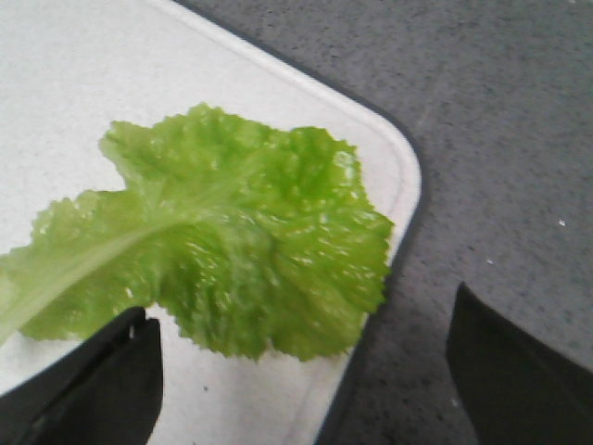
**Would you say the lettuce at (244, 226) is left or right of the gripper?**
Left.

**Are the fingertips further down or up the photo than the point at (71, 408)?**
Up.

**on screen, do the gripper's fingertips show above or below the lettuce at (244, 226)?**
Below.

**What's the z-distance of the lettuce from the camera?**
Approx. 7.1 inches.

